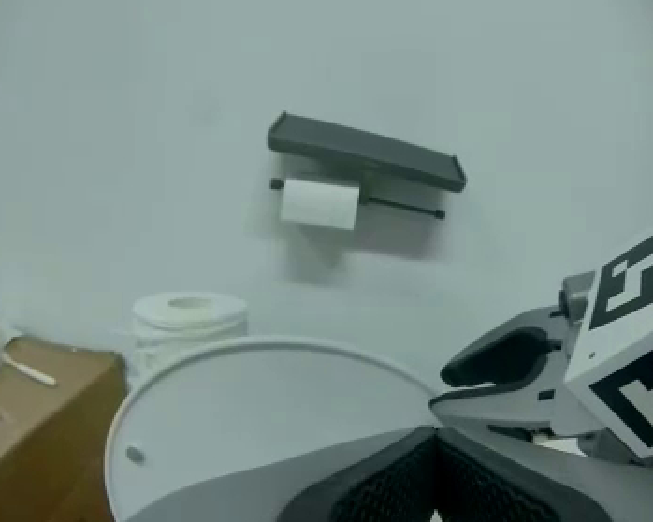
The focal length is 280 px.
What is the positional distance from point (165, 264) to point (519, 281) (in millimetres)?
647

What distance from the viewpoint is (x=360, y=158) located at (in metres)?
0.37

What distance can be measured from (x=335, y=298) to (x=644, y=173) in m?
0.84

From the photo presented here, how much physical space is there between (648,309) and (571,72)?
69.1 cm

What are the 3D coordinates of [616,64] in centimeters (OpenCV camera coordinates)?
(65.3, -53.7, 38.8)

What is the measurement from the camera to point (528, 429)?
4.01 inches

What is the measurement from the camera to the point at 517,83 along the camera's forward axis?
0.42m

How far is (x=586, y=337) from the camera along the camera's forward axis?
2.95 inches

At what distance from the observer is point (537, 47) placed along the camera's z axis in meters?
0.41

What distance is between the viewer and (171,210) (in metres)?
0.47

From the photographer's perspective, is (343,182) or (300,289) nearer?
(343,182)

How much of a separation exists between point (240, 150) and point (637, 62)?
1.00 meters

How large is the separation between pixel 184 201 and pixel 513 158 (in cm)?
57.9

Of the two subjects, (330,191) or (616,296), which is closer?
(616,296)

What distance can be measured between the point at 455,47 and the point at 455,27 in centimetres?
4.9

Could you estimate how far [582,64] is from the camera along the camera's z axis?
0.40 meters

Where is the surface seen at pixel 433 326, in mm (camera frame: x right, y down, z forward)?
(190, 120, 481)

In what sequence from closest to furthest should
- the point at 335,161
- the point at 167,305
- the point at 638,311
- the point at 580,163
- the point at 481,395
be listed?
the point at 638,311
the point at 481,395
the point at 167,305
the point at 335,161
the point at 580,163

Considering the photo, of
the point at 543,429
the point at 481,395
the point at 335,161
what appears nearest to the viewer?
the point at 543,429

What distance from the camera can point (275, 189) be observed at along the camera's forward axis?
43.9cm

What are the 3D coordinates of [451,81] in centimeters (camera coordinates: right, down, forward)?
(19.7, -32.7, 42.8)

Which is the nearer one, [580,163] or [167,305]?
[167,305]

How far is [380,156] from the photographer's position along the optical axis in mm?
379
